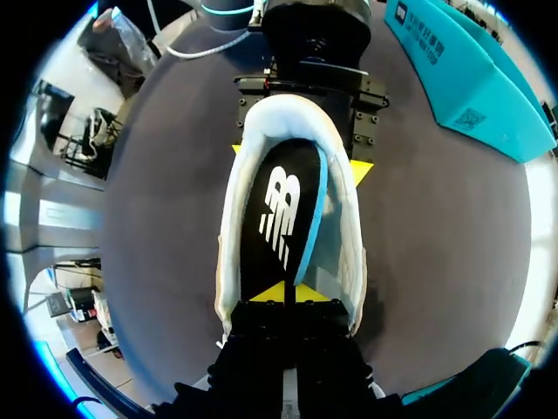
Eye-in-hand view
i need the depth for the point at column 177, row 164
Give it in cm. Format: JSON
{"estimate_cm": 22.0}

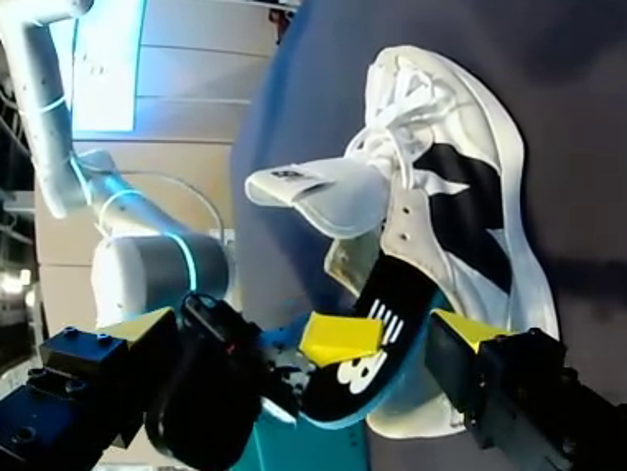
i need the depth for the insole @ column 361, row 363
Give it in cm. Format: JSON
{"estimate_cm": 16.8}

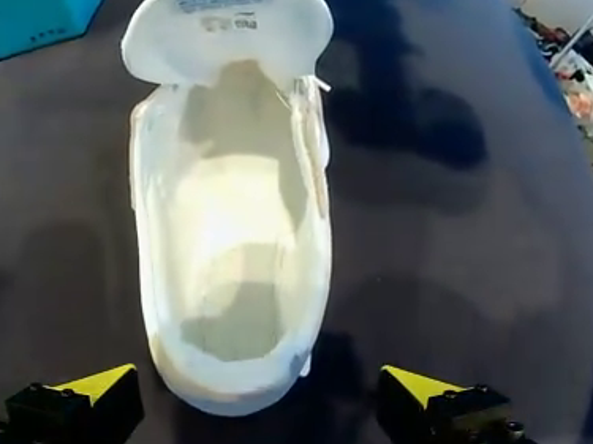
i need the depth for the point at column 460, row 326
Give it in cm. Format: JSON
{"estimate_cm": 22.9}

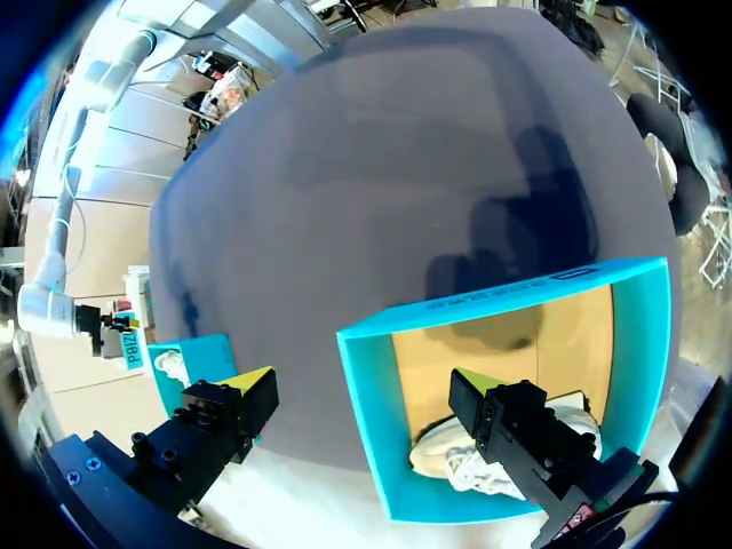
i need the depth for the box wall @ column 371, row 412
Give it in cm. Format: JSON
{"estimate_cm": 24.0}

